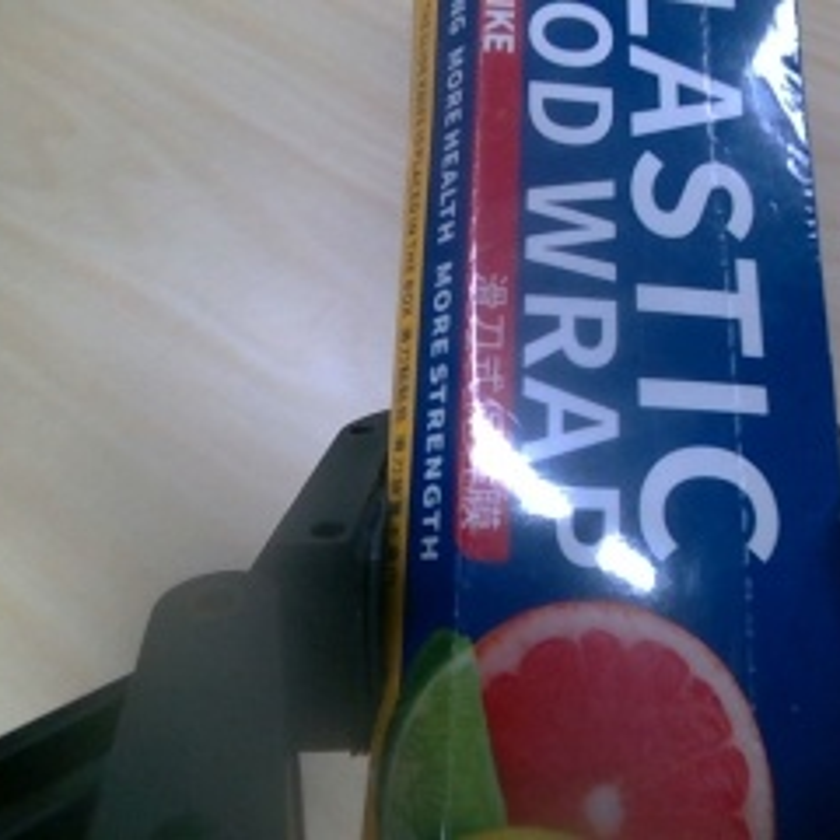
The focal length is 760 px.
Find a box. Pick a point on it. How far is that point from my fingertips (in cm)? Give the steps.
Where the fingertips would meet: pixel (580, 463), depth ≈ 11.2 cm
Box: pixel (621, 691), depth ≈ 5.8 cm
Forward = object depth - fingertip depth = 5.8 - 11.2 = -5.4 cm
Right of the fingertips ≈ -0.1 cm
Down from the fingertips ≈ 1.4 cm
Total distance = sqrt(forward^2 + right^2 + down^2) = sqrt((-5.4)^2 + (-0.1)^2 + 1.4^2) = 5.6 cm
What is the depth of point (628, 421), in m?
0.065
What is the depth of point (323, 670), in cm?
6.6
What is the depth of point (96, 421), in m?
0.218
